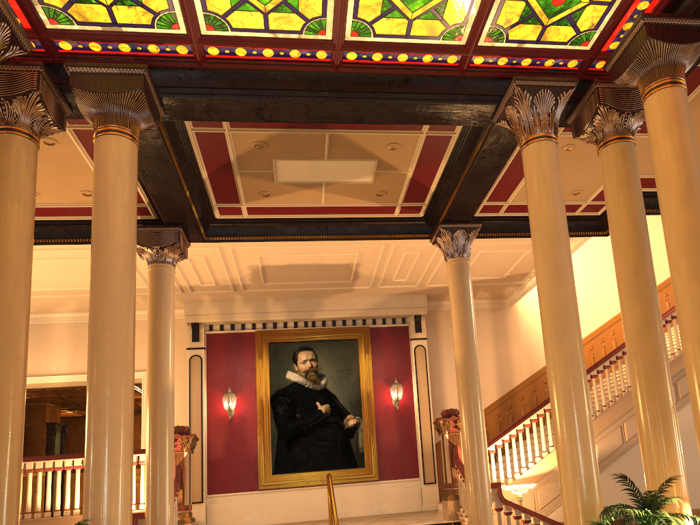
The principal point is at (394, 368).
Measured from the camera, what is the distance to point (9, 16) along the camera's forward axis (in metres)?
4.44

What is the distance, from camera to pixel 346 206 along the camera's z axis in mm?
8684

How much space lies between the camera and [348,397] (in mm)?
13138

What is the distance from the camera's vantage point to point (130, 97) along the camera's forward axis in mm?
5120

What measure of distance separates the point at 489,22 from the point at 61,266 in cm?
839

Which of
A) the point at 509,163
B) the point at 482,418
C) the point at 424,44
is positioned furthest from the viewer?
the point at 482,418

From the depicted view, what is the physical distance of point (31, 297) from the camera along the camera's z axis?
38.0 feet

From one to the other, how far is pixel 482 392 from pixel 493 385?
0.97 ft

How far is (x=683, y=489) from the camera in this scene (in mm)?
5262

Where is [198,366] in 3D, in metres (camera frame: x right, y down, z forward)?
(-4.23, -0.04, 12.69)

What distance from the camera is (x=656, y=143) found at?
5096 mm

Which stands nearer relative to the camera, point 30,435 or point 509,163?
point 509,163

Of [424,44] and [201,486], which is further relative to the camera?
[201,486]

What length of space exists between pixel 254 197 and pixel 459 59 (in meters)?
3.57

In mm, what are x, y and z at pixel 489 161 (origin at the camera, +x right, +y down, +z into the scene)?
(1085, -2490, 7158)

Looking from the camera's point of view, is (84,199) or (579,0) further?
(84,199)

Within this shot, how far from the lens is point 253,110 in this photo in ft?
19.1

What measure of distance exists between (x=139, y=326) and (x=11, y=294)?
8.65 meters

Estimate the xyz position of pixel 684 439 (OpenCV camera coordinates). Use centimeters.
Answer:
(502, 123, 1033)

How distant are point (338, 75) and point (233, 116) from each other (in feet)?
3.64

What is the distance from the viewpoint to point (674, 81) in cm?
508

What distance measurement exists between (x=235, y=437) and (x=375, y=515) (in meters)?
3.43

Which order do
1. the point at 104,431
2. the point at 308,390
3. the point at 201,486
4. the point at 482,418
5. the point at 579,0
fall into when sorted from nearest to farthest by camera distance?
the point at 104,431
the point at 579,0
the point at 482,418
the point at 201,486
the point at 308,390
